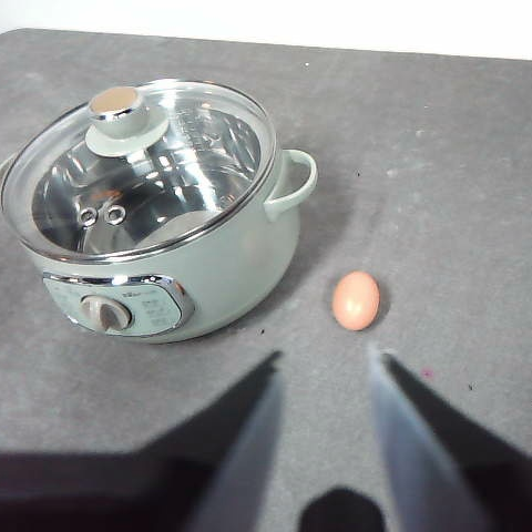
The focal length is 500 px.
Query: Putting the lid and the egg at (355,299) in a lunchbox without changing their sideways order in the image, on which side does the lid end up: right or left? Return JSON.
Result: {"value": "left"}
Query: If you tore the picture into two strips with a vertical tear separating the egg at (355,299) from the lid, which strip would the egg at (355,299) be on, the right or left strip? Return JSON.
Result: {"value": "right"}
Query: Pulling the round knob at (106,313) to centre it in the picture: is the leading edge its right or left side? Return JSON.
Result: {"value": "right"}
